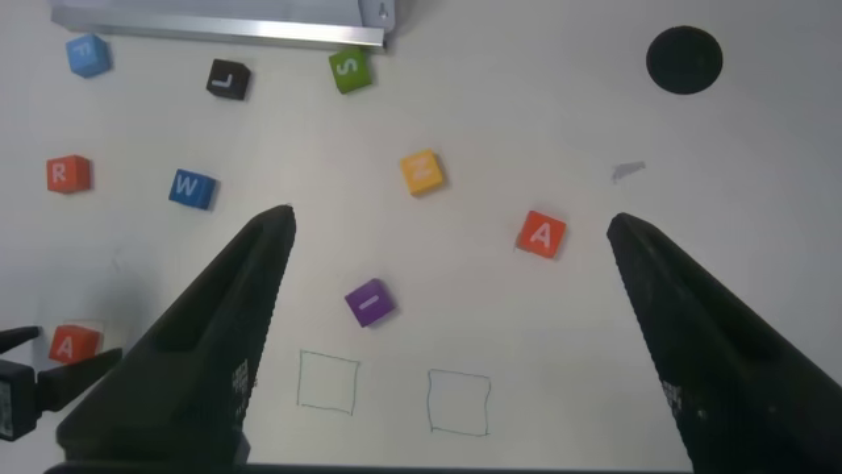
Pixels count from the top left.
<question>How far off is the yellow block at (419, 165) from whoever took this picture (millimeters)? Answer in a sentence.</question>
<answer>The range from the camera to the yellow block at (419, 165) is 352 millimeters.</answer>
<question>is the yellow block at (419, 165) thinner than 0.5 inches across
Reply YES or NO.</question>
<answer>NO</answer>
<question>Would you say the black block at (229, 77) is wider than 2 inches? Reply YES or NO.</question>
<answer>NO</answer>
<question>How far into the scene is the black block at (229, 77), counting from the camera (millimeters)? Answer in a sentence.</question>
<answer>The range from the camera to the black block at (229, 77) is 378 millimeters.</answer>
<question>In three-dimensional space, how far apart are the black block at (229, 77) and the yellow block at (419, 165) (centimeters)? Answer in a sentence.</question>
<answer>A string stretched from the black block at (229, 77) to the yellow block at (419, 165) would measure 19.0 centimeters.</answer>
